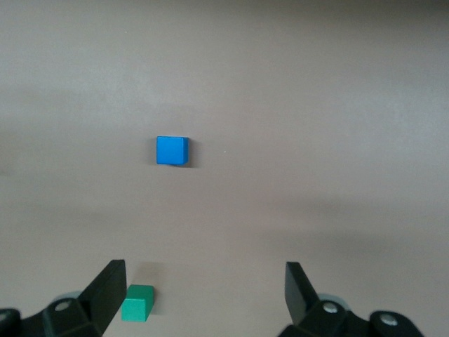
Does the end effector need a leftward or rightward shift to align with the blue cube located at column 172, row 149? Left
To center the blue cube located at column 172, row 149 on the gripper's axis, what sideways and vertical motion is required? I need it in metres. Left: 0.083 metres and up: 0.058 metres
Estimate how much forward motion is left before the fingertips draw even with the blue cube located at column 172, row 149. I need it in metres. 0.333 metres
